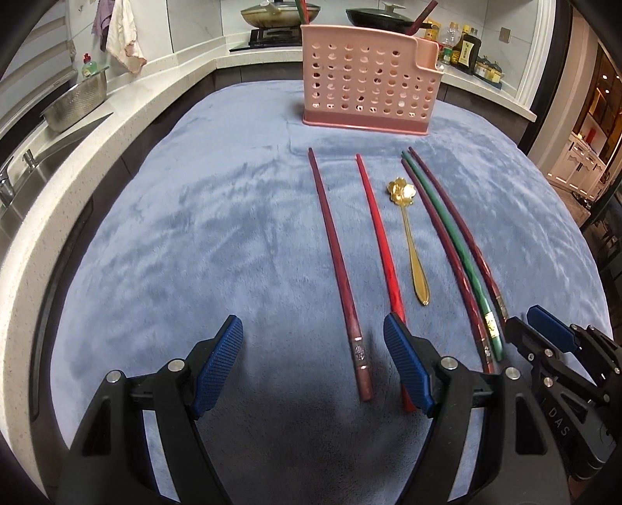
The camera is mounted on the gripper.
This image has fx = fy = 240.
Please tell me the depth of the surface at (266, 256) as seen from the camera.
About 16.9 cm
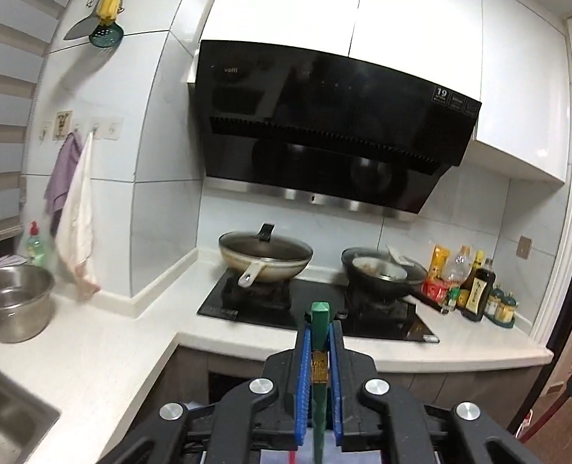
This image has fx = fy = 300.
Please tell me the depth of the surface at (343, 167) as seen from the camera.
About 104.8 cm
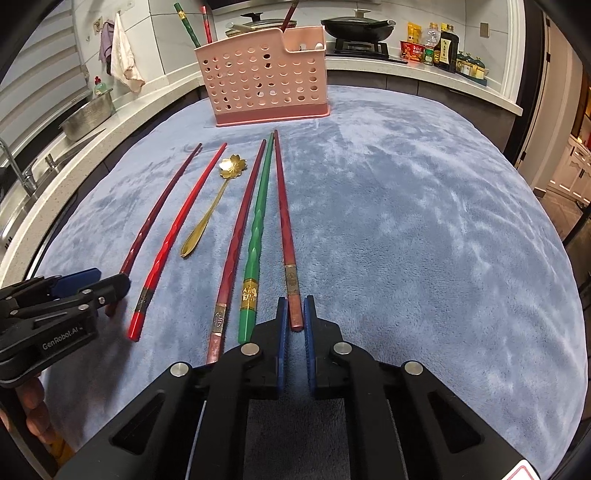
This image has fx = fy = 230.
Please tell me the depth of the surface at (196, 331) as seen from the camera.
About 12.1 cm
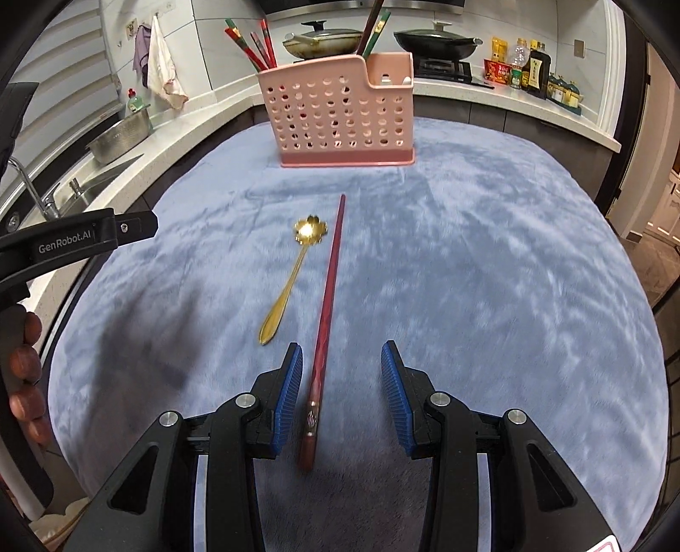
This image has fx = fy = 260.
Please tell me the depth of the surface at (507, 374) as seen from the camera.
About 13.2 cm
